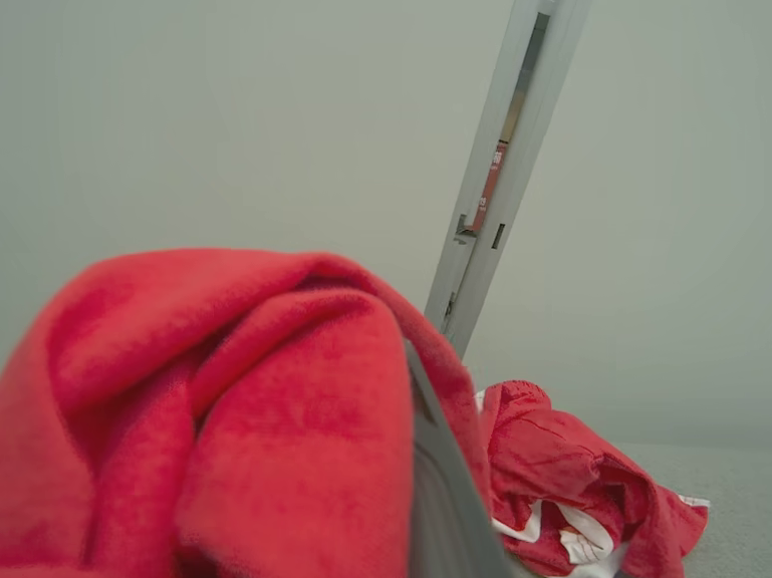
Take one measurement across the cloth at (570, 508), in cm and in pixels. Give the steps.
True span ~ 9.7 cm
Opposite edges: (530, 567), (613, 445)
Apparent span = sqrt((613 - 530)**2 + (567 - 445)**2) = 148 px
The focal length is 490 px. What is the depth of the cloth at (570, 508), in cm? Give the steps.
Distance = focal length * true span / apparent span = 490 * 9.7 / 148 = 32.1 cm
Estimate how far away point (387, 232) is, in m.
0.64
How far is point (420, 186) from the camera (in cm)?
61.9
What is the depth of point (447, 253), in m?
0.66
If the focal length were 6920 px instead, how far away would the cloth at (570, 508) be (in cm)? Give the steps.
Distance = focal length * true span / apparent span = 6920 * 9.7 / 148 = 453.5 cm
